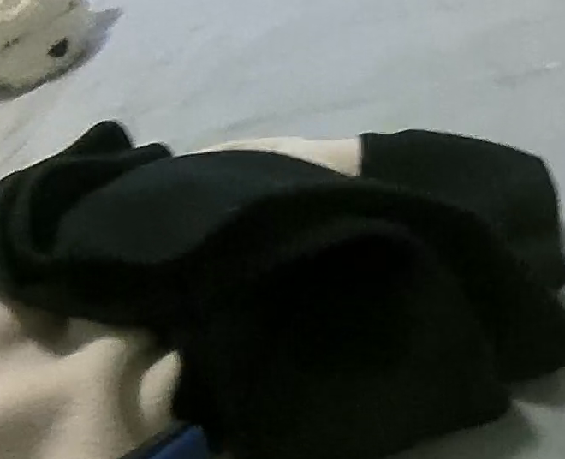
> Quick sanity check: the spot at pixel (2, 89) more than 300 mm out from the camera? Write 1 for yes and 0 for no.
1
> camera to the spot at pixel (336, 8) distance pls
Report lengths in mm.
469 mm
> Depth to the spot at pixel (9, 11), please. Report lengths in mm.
573 mm
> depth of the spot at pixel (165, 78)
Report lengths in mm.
458 mm
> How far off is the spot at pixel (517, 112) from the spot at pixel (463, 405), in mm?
180 mm
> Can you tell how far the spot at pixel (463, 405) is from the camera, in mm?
170 mm
